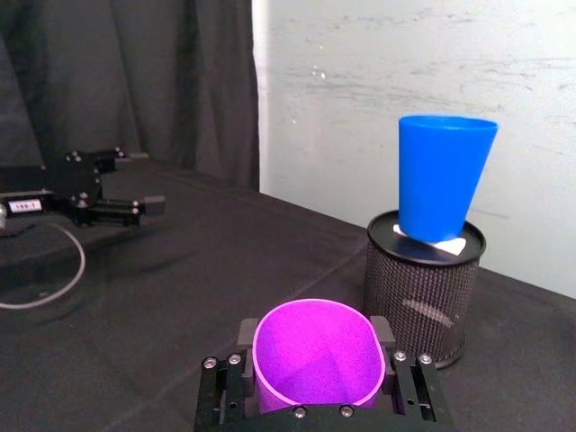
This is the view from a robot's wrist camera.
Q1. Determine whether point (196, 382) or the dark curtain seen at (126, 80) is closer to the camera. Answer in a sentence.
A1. Between point (196, 382) and the dark curtain seen at (126, 80), the one that comes first in depth is point (196, 382).

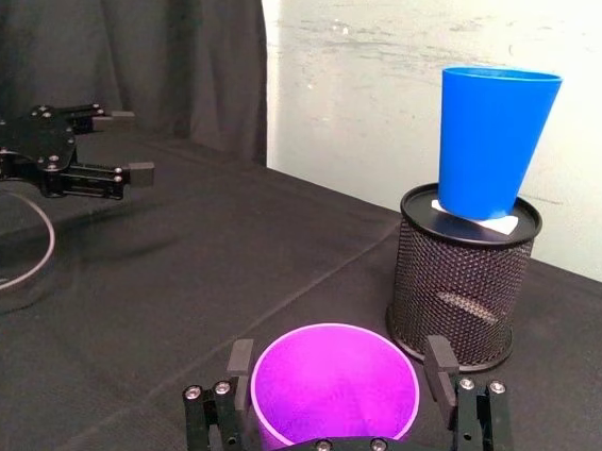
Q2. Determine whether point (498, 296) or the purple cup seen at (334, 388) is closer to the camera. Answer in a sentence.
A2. Between point (498, 296) and the purple cup seen at (334, 388), the one that comes first in depth is the purple cup seen at (334, 388).

